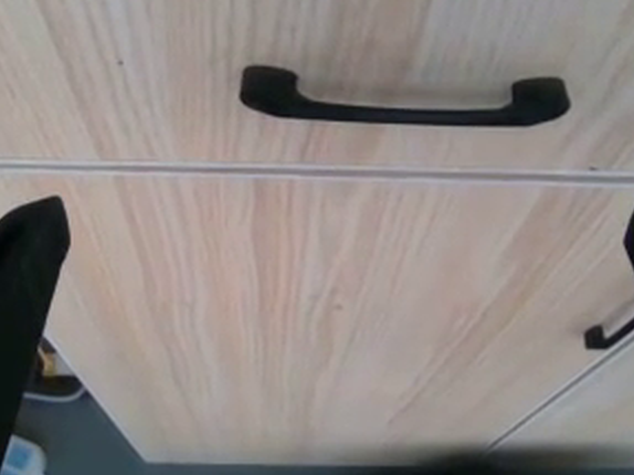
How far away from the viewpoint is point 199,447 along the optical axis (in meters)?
0.827

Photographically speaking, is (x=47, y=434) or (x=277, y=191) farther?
(x=47, y=434)

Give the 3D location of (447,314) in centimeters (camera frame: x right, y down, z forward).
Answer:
(8.9, 5.3, 49.4)

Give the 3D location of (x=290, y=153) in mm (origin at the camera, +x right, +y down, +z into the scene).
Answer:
(-11, -37, 324)

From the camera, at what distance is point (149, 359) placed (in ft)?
1.842

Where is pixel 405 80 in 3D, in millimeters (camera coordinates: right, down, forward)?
(34, -60, 283)

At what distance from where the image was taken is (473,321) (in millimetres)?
503

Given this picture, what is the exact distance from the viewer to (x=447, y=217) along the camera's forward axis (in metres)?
0.377

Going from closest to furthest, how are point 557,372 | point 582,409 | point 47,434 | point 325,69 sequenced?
point 325,69 → point 557,372 → point 582,409 → point 47,434

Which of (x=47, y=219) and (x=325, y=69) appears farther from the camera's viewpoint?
(x=325, y=69)

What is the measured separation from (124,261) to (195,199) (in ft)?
0.273

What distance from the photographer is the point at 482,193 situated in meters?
0.355

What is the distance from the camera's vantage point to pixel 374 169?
0.336 m

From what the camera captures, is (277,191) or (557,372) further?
(557,372)

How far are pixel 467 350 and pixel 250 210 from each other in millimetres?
258

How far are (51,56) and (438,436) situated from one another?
652 millimetres

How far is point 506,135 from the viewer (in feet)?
1.033

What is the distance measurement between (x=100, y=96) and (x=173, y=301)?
0.655 feet

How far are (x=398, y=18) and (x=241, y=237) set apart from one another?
17.1 centimetres

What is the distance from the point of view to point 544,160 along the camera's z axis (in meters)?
0.333

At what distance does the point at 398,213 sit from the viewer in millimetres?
371

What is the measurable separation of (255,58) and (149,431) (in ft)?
1.901

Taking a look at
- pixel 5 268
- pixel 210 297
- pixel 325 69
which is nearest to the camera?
pixel 5 268
